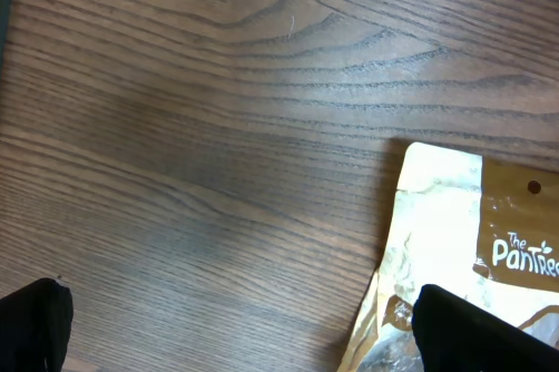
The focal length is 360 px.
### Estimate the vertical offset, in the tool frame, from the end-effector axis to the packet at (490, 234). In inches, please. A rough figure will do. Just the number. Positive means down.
2

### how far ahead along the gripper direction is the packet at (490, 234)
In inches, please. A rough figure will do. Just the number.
4

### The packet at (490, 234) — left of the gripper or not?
no

